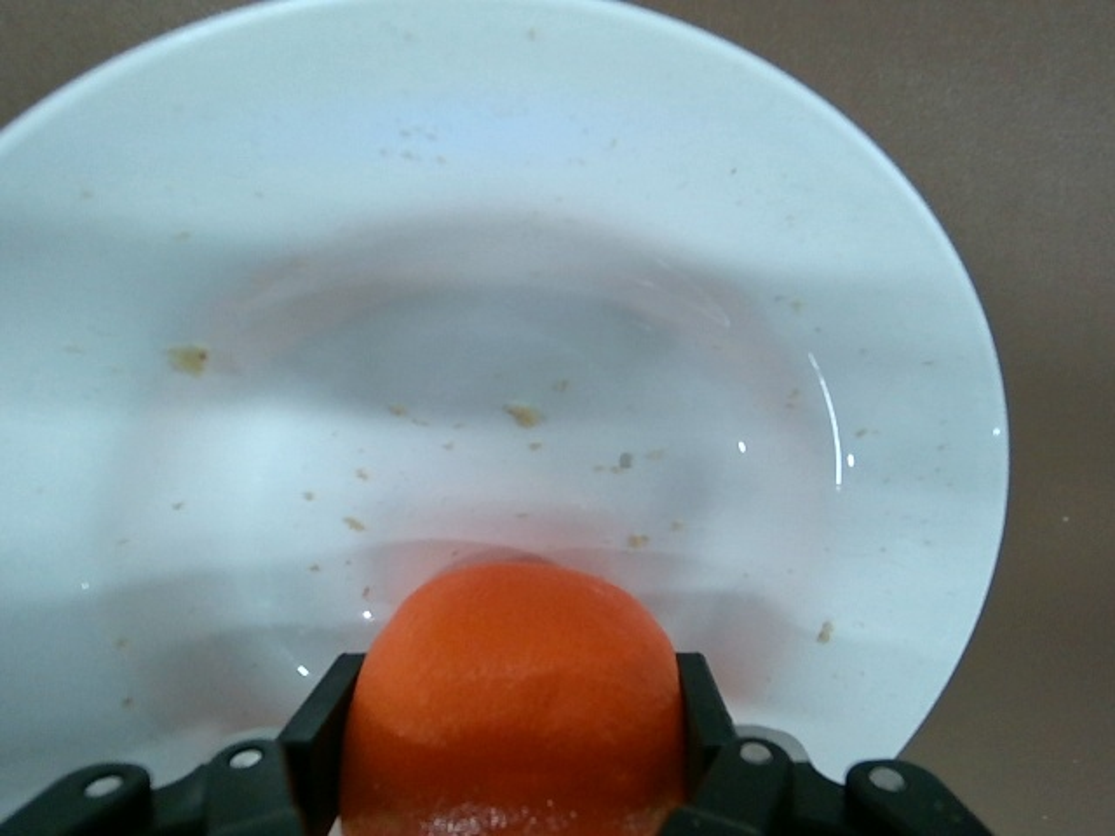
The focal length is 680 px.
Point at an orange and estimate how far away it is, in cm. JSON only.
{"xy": [516, 709], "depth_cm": 12.0}
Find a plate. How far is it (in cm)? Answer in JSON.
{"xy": [389, 291], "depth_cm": 14.0}
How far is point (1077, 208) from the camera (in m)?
0.161
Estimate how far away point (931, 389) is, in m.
0.144
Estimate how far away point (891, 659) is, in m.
0.168
